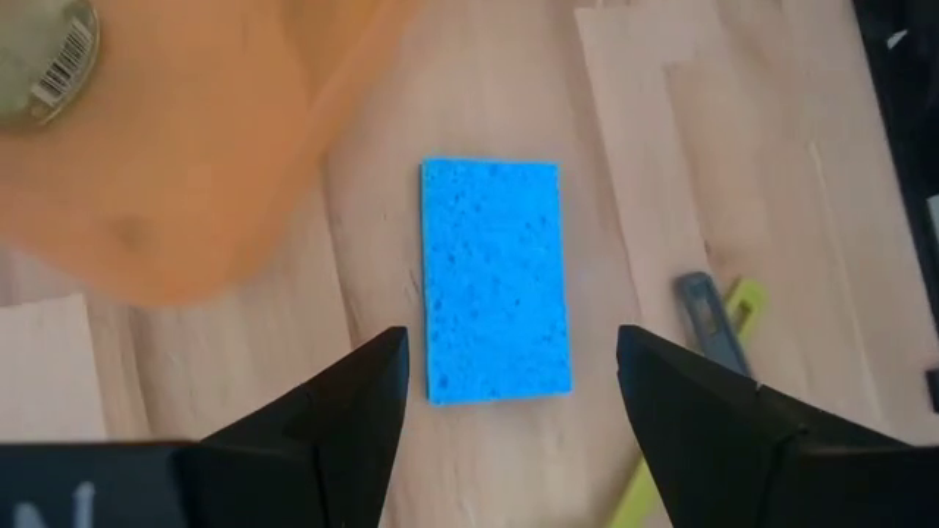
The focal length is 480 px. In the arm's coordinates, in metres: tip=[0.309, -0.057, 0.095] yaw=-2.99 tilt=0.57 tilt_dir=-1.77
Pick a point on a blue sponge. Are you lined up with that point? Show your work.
Blue sponge: pixel (493, 258)
Going straight down, the gripper lands at: (452, 352)
Error right in the image ~ 0.016 m
Error up in the image ~ 0.039 m
Image right, in the arm's axes = (cos(yaw), sin(yaw)) = (cos(-2.99), sin(-2.99)) = (-0.989, -0.151)
Image up, in the arm's axes = (-sin(yaw), cos(yaw)) = (0.151, -0.989)
Move = error right * image right + error up * image up = 0.016 * (-0.989, -0.151) + 0.039 * (0.151, -0.989) = (-0.010, -0.041) m
New position = tip + move = (0.309, -0.057) + (-0.010, -0.041) = (0.299, -0.098) m
Distance to move = sqrt((-0.010)**2 + (-0.041)**2) = 0.042 m
Lined up (within 0.02 m)? 0.042 >= 0.02, so no
